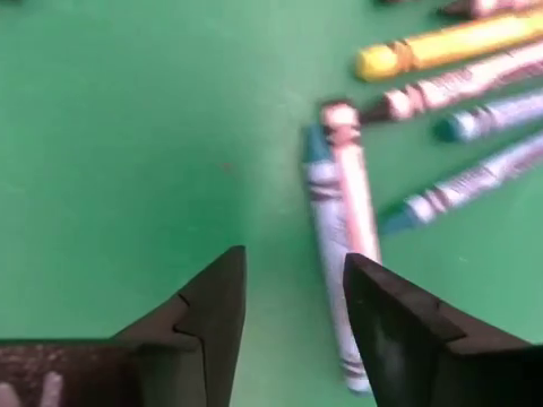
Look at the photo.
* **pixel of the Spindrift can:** Spindrift can not found.
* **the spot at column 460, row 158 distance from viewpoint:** 12.1 cm.
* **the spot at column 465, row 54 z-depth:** 11.4 cm.
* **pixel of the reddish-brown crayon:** column 352, row 174
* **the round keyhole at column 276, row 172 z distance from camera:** Round keyhole not found.
